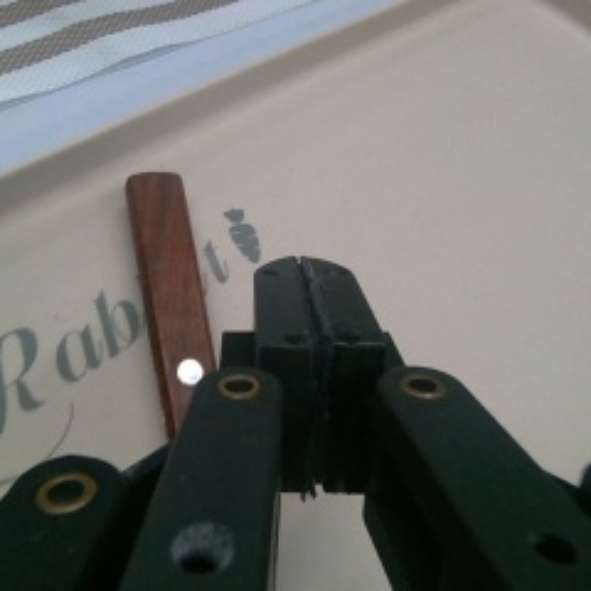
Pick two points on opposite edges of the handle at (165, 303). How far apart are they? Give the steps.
Physical span ≈ 1.5 cm
Edges: (144, 307), (202, 297)
Apparent span = sqrt((202 - 144)^2 + (307 - 297)^2) = 59 px
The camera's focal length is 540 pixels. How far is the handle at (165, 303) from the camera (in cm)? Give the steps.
Distance = focal length * physical span / apparent span = 540 * 1.5 / 59 = 13.7 cm
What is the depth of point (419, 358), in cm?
15.3
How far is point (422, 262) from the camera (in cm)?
17.1
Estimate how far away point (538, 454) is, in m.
0.14
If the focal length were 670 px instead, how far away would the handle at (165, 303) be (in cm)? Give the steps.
Distance = focal length * physical span / apparent span = 670 * 1.5 / 59 = 17.0 cm
